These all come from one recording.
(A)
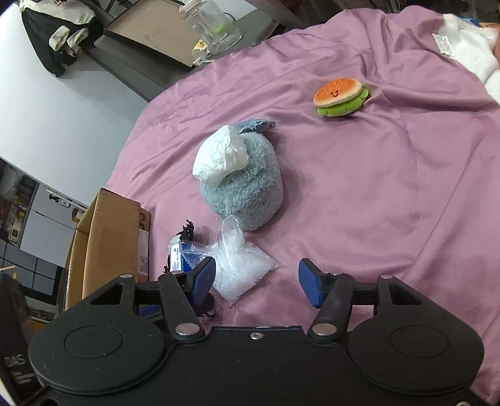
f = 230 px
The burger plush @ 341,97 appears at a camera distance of 21 centimeters.
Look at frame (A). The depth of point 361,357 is 4 centimeters.
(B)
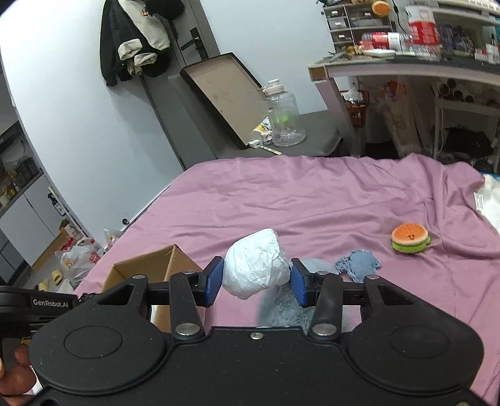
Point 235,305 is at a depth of 31 centimeters.
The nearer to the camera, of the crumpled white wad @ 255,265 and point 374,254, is the crumpled white wad @ 255,265.
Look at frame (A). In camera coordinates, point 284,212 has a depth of 22 centimeters.
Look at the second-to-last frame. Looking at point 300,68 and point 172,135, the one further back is point 172,135.
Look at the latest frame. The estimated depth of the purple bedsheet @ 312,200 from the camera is 44 centimeters.
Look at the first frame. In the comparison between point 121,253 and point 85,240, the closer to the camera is point 121,253.
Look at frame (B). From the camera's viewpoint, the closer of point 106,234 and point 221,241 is point 221,241.
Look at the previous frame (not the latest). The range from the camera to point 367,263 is 16 centimeters.
